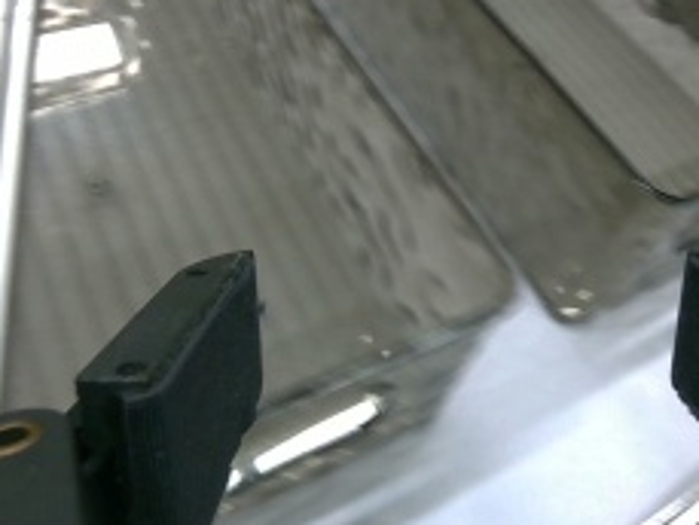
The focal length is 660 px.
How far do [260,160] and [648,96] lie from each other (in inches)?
7.77

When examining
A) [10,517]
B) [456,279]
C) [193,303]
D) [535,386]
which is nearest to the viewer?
[10,517]

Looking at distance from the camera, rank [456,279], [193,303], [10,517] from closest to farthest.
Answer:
[10,517] → [193,303] → [456,279]

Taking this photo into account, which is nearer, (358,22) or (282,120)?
(282,120)

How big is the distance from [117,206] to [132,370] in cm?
18.8

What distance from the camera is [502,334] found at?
23.6 cm

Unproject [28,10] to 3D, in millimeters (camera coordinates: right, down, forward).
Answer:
(-136, -108, 295)

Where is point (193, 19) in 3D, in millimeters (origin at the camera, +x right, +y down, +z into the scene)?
(-70, -111, 309)

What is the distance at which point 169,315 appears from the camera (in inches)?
3.25

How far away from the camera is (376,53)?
29.7 centimetres

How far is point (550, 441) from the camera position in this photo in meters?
0.215

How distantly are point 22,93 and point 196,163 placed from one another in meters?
0.073

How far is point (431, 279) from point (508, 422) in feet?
0.197

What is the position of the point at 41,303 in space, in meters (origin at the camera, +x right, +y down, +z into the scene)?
(-0.098, 0.013, 0.223)

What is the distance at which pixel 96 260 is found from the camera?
234mm

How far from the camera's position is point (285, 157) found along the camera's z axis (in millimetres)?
267

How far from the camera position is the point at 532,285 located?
246 mm

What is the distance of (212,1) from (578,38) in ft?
0.613

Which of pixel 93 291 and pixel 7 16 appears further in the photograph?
pixel 7 16

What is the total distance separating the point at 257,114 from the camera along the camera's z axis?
0.279 m

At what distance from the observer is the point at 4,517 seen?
5.8 centimetres

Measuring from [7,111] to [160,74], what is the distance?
5.9cm
